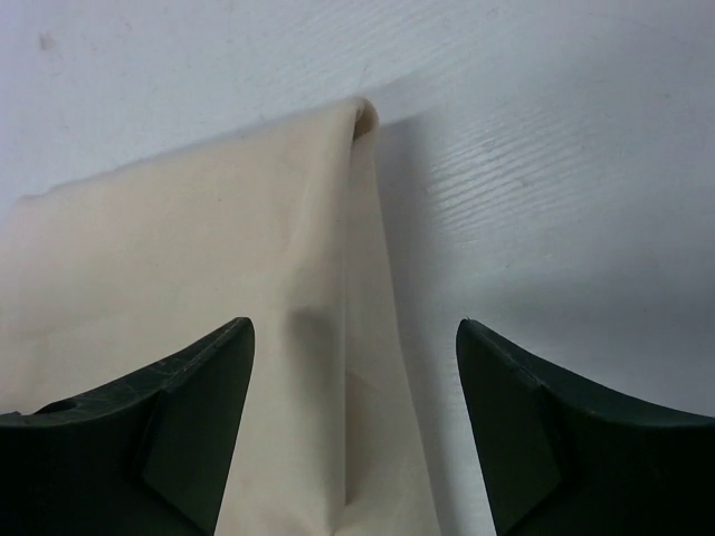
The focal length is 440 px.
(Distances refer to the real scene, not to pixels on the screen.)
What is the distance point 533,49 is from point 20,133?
1.300 ft

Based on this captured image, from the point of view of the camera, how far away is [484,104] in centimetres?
19.1

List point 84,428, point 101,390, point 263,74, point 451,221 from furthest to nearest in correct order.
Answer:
point 263,74, point 451,221, point 101,390, point 84,428

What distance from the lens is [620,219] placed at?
172 mm

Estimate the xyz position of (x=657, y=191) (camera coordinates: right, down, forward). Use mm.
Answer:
(115, -28, 165)

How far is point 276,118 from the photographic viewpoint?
0.793 ft

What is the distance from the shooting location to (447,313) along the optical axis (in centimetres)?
20.9

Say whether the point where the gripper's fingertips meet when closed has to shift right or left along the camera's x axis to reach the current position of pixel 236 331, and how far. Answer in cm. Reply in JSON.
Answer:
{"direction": "left", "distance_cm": 3.3}

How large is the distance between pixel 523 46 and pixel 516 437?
0.160 m

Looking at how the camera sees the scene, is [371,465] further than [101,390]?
Yes

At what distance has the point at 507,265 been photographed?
0.194 metres

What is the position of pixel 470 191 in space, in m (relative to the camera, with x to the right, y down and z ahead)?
(0.052, -0.034, 0.198)

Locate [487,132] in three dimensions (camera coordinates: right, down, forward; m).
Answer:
(0.058, -0.059, 0.192)

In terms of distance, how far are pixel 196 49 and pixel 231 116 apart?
5.0 centimetres

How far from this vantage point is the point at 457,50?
19.3 centimetres

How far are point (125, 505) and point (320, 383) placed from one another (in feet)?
0.341

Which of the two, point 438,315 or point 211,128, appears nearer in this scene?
point 438,315

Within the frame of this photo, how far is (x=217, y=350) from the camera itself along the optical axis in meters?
0.114

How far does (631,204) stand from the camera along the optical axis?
0.556 feet

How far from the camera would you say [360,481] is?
177 millimetres

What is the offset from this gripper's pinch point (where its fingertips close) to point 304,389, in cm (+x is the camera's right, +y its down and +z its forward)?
(-1.7, 2.9, 2.3)

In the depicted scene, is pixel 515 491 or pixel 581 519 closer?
pixel 581 519

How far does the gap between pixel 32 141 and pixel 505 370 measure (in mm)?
412

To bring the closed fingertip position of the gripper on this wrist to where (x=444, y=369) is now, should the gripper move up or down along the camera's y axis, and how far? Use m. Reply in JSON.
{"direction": "down", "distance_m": 0.031}

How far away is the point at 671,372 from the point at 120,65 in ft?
1.176

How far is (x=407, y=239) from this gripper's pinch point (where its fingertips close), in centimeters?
7.7

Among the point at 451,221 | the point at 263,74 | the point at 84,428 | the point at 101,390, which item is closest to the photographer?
the point at 84,428
